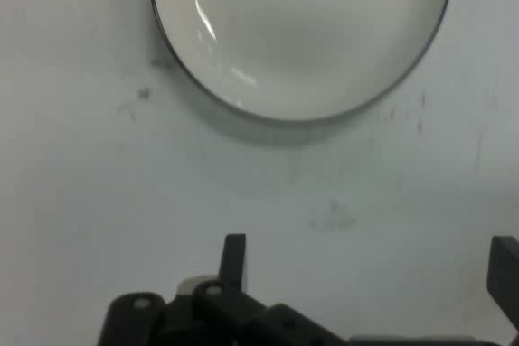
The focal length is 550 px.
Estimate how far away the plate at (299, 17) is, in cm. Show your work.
True size ≈ 16.9 cm
Opposite edges: (161, 29), (437, 29)
Size in pixels = 437 − 161 = 276 px
Distance from the camera = focal length × true size / size in pixels = 550 × 16.9 / 276 = 33.7 cm
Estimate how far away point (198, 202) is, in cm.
38.8
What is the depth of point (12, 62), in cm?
39.3
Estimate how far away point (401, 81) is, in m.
0.36
